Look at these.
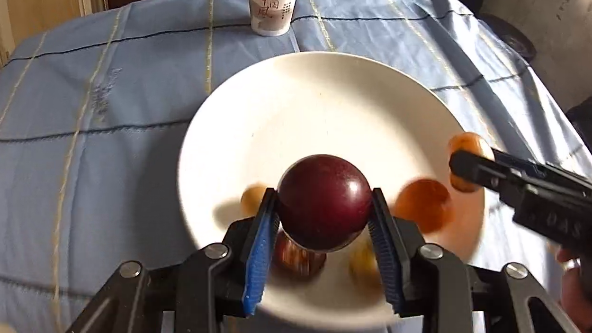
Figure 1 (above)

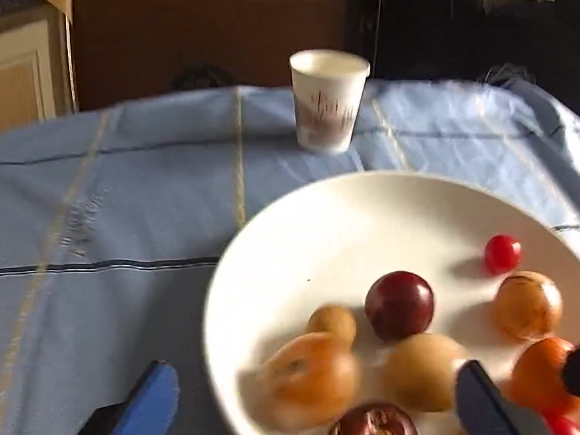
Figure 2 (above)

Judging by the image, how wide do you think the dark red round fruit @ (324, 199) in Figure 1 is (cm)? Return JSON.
{"value_cm": 3.8}

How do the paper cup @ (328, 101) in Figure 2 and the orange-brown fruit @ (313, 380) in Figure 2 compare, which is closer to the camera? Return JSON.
{"value": "orange-brown fruit"}

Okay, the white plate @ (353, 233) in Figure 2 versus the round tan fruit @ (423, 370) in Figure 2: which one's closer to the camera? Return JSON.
{"value": "round tan fruit"}

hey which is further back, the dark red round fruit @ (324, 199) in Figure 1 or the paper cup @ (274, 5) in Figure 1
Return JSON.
{"value": "paper cup"}

